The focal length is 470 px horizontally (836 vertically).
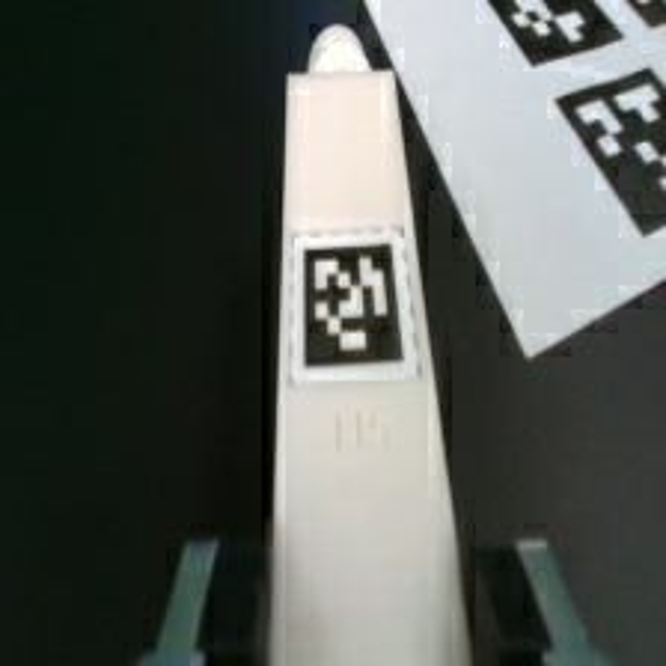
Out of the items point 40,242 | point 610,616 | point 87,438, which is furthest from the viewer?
point 40,242

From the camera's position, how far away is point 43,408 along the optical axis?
0.433 feet

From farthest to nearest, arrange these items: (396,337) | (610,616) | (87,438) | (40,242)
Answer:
1. (40,242)
2. (87,438)
3. (610,616)
4. (396,337)

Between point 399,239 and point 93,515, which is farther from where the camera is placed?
point 93,515

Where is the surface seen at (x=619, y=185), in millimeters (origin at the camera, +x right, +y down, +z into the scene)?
(99, -28, 166)

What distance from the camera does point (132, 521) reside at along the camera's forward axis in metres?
0.118

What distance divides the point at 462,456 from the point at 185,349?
0.266ft

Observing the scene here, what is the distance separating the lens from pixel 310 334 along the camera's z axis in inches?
3.39

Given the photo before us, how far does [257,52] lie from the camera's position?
205mm

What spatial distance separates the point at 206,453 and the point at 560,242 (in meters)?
0.117

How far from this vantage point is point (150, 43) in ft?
0.685

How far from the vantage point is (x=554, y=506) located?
0.387 feet

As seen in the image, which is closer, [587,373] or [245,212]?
[587,373]

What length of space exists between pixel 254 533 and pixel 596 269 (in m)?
0.115

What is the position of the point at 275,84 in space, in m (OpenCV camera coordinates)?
(-0.026, -0.057, 0.194)

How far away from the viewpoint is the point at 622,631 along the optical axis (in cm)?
10.6

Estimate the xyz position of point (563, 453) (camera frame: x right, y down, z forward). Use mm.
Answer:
(59, 19, 124)

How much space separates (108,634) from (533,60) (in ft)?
0.630

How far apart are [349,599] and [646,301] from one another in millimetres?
124

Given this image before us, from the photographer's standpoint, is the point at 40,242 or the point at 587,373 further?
the point at 40,242

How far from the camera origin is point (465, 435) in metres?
0.126

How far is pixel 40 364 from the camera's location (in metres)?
0.138
